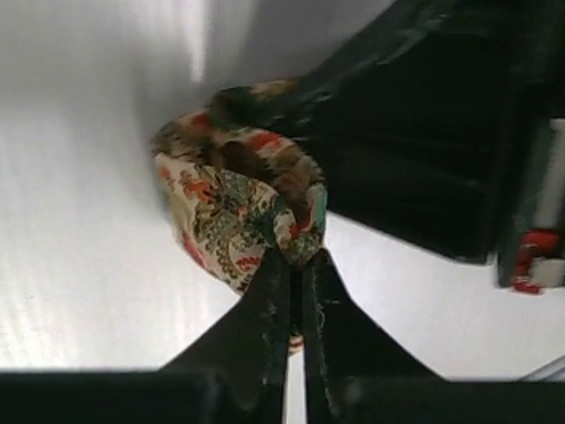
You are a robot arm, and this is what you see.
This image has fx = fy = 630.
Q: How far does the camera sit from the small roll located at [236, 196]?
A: 6.1 in
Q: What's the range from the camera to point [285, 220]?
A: 5.6 in
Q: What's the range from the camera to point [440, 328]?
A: 12.9 in
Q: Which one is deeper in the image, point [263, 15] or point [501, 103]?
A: Point [263, 15]
